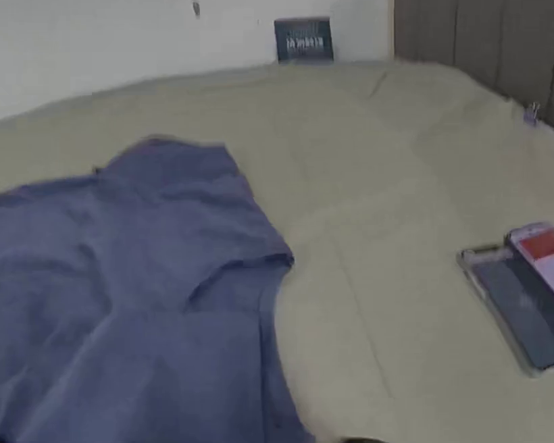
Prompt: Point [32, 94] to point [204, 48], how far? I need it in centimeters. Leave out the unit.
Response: 55.1

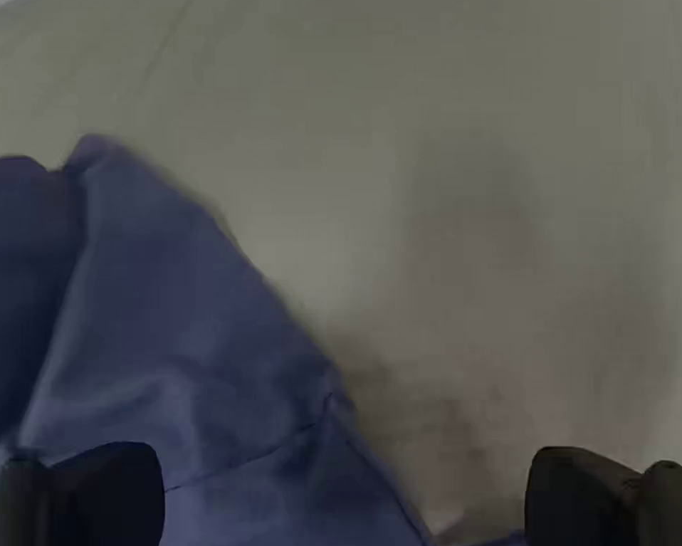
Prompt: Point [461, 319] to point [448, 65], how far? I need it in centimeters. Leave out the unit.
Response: 11.5

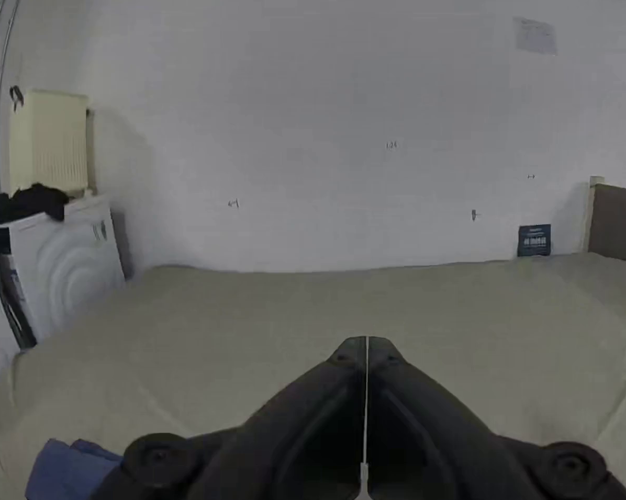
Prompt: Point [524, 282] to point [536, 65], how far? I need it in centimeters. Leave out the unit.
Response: 93.7

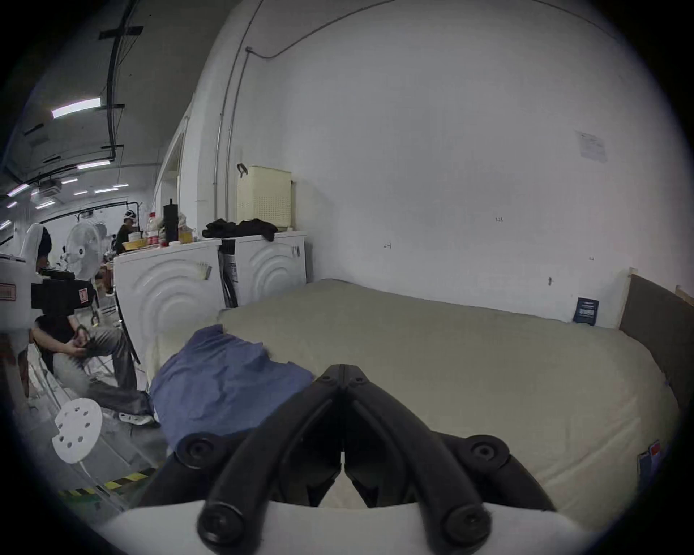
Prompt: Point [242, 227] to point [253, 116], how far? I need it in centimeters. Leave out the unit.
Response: 158.6

